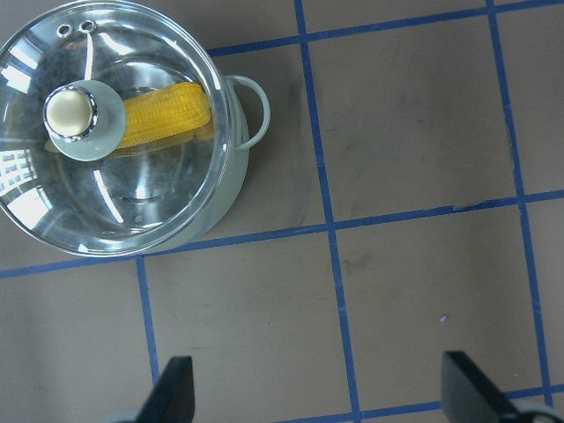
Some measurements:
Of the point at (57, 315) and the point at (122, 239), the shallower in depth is the point at (122, 239).
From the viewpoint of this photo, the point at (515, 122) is 502 mm away.
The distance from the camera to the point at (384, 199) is 506 mm.
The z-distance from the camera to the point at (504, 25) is 502 mm.
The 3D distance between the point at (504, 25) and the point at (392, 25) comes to 139 mm.
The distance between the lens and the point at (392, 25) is 504 mm.
